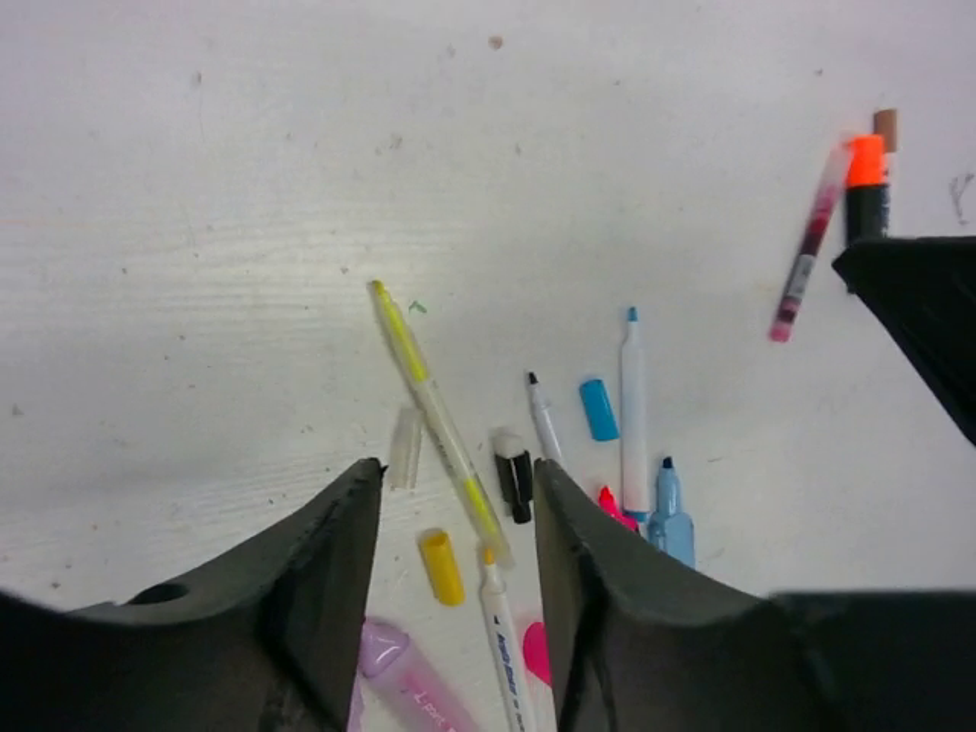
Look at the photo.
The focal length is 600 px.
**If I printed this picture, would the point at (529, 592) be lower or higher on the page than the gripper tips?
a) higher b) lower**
b

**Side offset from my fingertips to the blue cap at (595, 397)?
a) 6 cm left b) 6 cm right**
b

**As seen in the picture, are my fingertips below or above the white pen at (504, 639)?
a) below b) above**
b

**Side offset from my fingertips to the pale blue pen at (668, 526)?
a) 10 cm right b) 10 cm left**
a

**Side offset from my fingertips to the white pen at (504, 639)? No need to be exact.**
1 cm right

